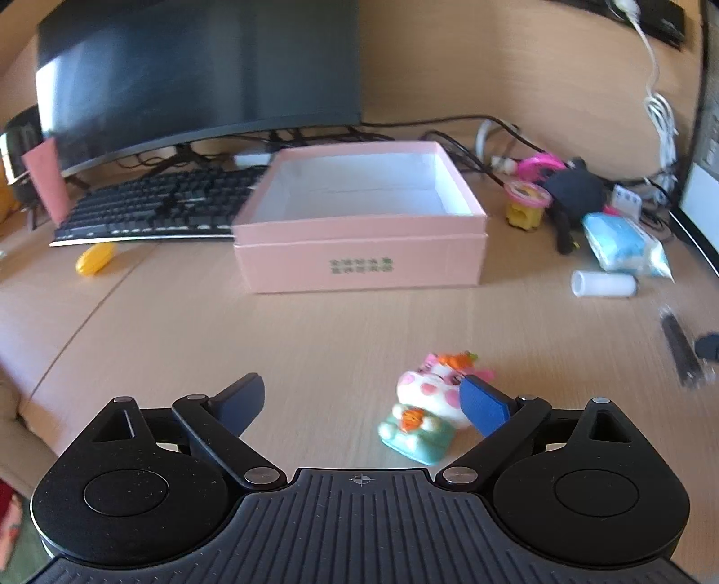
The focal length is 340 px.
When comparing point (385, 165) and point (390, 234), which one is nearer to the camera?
point (390, 234)

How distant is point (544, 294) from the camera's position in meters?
0.269

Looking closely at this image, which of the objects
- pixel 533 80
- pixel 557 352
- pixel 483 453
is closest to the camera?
pixel 483 453

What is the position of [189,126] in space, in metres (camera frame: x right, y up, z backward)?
(-0.261, 0.262, -0.419)

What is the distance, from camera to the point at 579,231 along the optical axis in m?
0.342

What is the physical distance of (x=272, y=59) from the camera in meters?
0.340

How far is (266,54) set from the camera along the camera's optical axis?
33.6 centimetres

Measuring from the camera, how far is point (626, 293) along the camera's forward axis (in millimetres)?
249

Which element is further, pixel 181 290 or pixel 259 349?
pixel 181 290

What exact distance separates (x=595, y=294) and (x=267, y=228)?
29.2 cm

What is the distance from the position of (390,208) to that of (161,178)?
1.138ft

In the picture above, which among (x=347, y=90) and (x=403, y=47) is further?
(x=403, y=47)

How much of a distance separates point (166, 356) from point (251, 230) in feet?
0.408

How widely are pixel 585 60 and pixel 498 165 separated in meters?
0.238

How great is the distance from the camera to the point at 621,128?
1.195 ft

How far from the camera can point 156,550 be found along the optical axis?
0.118 ft

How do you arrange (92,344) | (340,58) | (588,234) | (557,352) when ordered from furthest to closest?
(340,58)
(588,234)
(92,344)
(557,352)

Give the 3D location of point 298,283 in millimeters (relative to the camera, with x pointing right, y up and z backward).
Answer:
(-52, 12, -277)

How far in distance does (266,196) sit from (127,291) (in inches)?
7.33

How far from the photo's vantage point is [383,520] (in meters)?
0.050

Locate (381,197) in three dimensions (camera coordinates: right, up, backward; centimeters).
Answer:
(2.5, 12.3, -40.0)

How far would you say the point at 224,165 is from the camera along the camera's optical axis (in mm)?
523

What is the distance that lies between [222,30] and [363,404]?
480 mm
